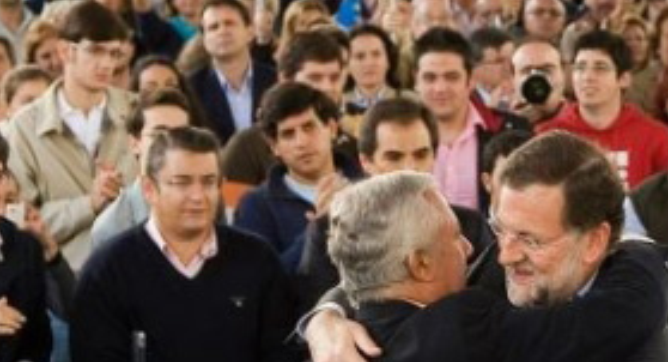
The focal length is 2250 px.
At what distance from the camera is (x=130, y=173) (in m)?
9.04

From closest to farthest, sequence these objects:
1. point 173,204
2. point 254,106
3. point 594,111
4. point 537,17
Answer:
1. point 173,204
2. point 594,111
3. point 254,106
4. point 537,17

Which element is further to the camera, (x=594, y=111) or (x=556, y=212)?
(x=594, y=111)

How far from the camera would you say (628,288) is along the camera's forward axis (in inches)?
179

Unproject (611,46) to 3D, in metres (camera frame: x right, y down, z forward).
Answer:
(1.16, -0.56, 9.41)

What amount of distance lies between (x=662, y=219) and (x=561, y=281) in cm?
350

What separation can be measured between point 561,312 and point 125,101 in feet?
16.7

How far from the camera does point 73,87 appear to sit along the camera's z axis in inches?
363

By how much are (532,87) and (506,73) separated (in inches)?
82.2

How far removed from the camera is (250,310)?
6.96 m

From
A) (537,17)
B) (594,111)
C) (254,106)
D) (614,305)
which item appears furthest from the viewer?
(537,17)

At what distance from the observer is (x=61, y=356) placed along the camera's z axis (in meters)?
7.74

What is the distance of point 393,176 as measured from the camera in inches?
183

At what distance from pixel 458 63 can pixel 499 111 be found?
901mm

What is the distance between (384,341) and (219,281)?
2.45m

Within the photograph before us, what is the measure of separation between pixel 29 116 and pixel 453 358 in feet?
16.5

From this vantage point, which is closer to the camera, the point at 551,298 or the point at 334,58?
the point at 551,298

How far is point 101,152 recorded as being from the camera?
9.15 m

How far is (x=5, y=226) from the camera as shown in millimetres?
7203

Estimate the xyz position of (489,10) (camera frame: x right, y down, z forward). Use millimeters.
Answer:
(1069, -1168, 15507)

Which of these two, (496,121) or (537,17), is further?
(537,17)

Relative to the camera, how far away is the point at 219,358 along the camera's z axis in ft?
22.7

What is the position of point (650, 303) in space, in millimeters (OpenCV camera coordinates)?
(638, 247, 4562)
